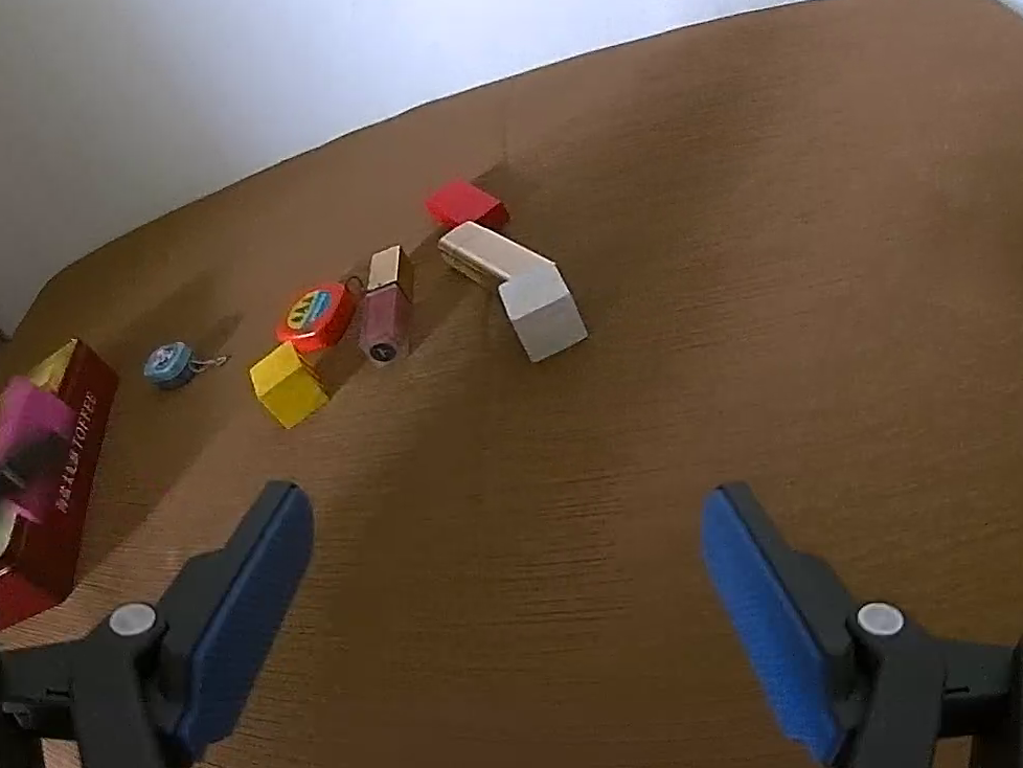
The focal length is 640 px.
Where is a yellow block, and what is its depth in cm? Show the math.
Position in the image: (288, 388)
Edges: (263, 356), (310, 417)
Size in the image = √((310 - 263)² + (417 - 356)²) = 77 px
Physical size ≈ 4.5 cm
Distance = focal length × physical size / size in the image = 640 × 4.5 / 77 = 37.4 cm
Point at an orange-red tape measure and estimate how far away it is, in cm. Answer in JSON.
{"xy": [315, 318], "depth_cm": 39.3}
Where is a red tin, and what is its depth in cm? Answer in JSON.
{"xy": [78, 461], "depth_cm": 38.3}
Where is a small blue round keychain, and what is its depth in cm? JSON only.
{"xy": [168, 366], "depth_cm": 42.7}
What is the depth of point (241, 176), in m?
0.697
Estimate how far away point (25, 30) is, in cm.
55.5
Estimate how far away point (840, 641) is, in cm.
6.6
